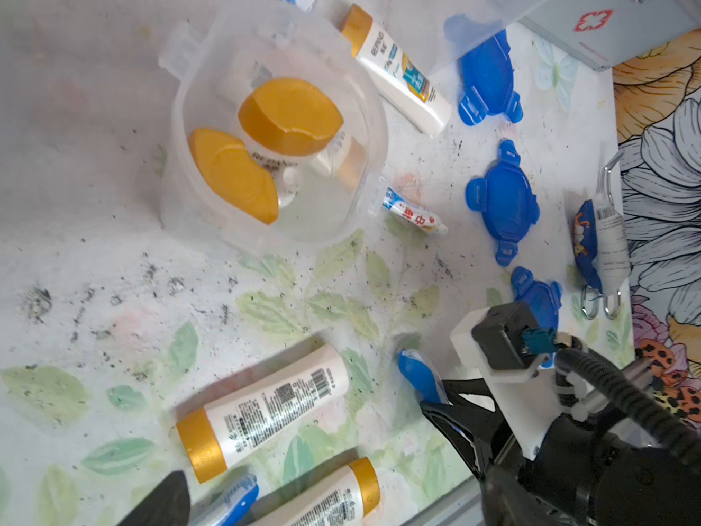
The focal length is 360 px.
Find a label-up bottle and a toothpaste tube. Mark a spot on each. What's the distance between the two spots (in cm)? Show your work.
Label-up bottle: pixel (226, 429), depth ≈ 22.1 cm
Toothpaste tube: pixel (395, 205), depth ≈ 29.9 cm
Gap in the image plane ≈ 18.9 cm
Depth gap = 29.9 - 22.1 = 7.8 cm
Distance = √(gap in the image plane² + depth gap²) = √(18.9² + 7.8²) = 20.4 cm
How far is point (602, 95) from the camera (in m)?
0.519
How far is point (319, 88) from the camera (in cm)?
14.9
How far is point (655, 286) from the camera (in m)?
0.586
